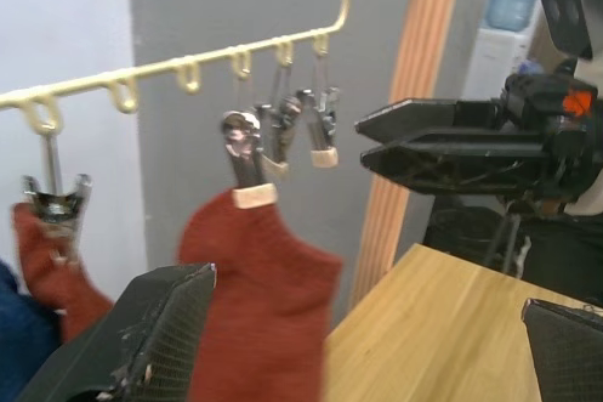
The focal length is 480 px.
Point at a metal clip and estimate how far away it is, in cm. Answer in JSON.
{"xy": [246, 160], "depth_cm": 22.3}
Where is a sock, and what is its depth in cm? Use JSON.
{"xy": [61, 286], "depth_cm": 18.0}
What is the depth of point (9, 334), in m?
0.171
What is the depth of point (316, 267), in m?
0.244
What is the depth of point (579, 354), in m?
0.085
